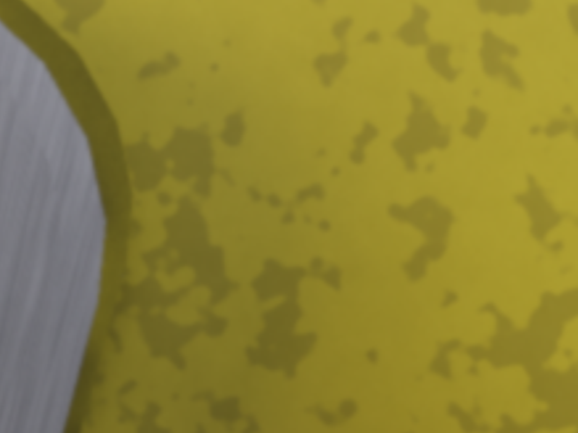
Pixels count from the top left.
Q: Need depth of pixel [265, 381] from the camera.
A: The depth at pixel [265, 381] is 25.2 centimeters.
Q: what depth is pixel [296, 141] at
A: The range from the camera to pixel [296, 141] is 24.2 centimeters.
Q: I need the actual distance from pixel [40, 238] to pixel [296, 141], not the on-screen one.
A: Pixel [40, 238] and pixel [296, 141] sit about 5.6 centimeters from each other.
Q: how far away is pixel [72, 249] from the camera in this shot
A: From where the picture was taken, pixel [72, 249] is about 22.1 centimeters away.
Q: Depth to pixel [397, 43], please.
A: The picture puts pixel [397, 43] at a depth of 23.7 centimeters.
